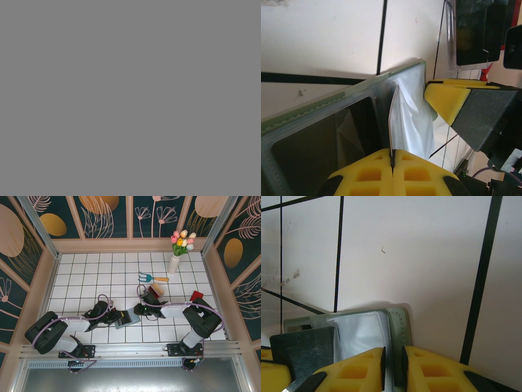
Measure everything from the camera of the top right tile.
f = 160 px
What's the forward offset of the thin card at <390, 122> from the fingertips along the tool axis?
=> Roughly 2.5 cm.
